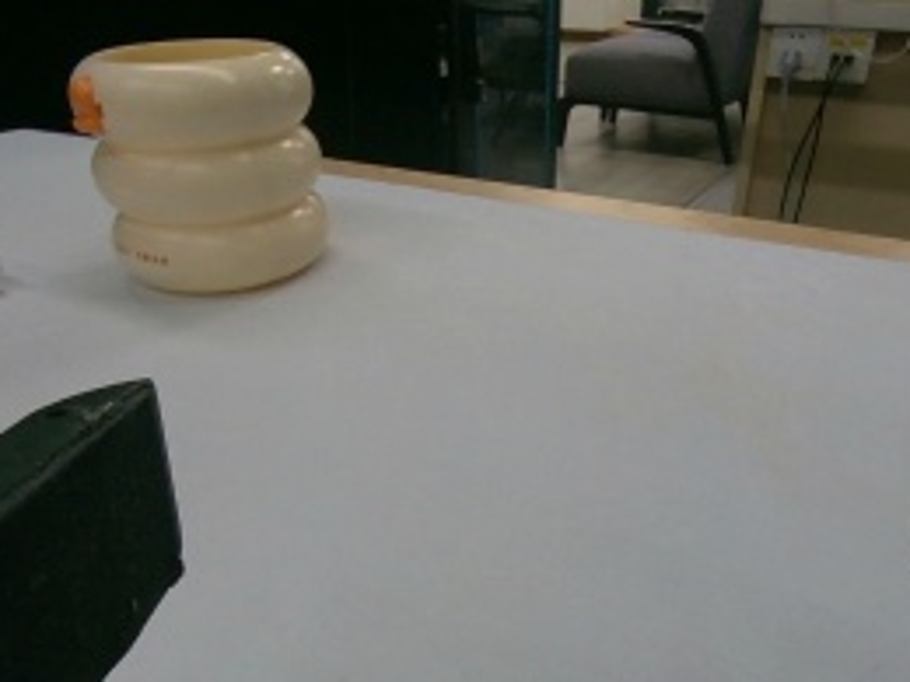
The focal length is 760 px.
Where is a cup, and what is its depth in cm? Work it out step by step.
Pixel: (211, 162)
Edge pixels: (96, 176), (318, 154)
Span in pixels = sqrt((318 - 96)^2 + (176 - 154)^2) = 223 px
Actual span: about 9.7 cm
Depth = focal length * actual span / span in pixels = 760 * 9.7 / 223 = 33.1 cm
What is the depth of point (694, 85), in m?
3.207
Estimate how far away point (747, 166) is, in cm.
151.2
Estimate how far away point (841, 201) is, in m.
1.436
